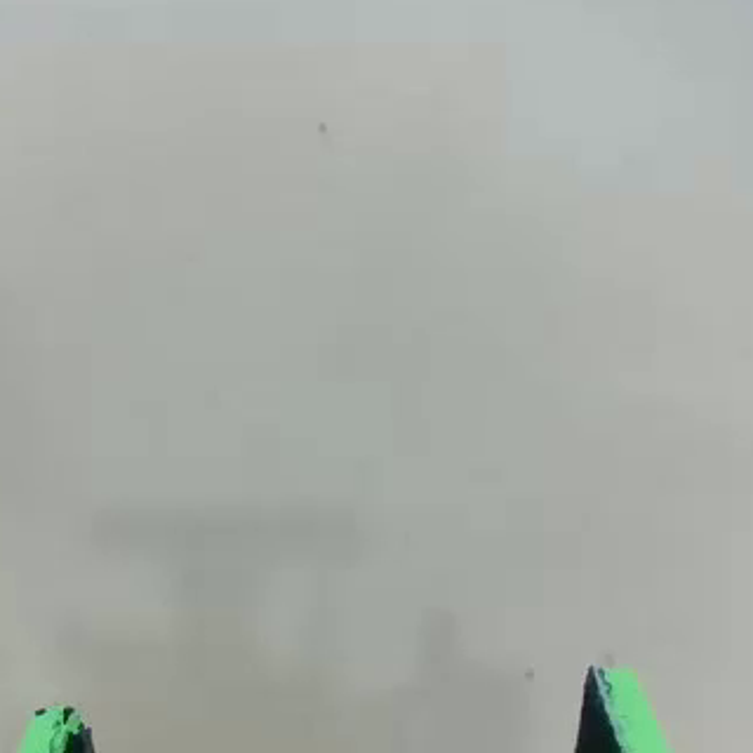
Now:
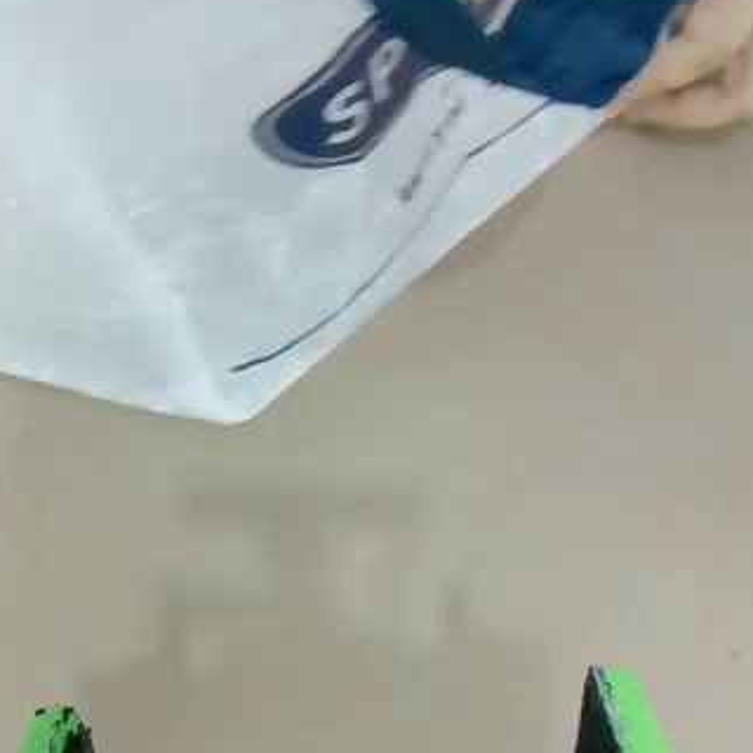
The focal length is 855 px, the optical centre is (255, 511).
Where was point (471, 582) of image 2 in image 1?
[176, 613]
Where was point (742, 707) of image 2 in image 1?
[554, 702]
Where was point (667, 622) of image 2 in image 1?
[435, 619]
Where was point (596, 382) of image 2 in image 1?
[300, 346]
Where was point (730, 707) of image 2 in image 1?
[539, 705]
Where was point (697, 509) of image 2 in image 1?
[453, 475]
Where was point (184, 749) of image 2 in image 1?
out of view
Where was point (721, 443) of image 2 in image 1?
[473, 391]
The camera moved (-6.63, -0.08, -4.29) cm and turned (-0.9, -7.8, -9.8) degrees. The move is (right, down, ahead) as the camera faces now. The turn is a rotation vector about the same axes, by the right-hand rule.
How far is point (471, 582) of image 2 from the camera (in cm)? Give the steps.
Same point in image 1: (176, 613)
Lens distortion: small
Corrected for the turn = (176, 613) rotated by (0.9, 7.8, 9.8) degrees = (277, 594)
Disparity in x = 277 - 471 = -194 px
Pixels from centre = 277 - 255 = 22 px
Depth = (focal length * move right - pixels from centre * move ahead) / disparity = (855 * (-6.63) - 22 * (-4.29)) / (-194) = (-5668.65 - (-94.38)) / (-194) = -5574.27 / (-194) = 28.7 cm
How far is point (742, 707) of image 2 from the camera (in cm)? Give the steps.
Same point in image 1: (554, 702)
Lens distortion: too large to triangulate
Estimated depth: about 27.1 cm
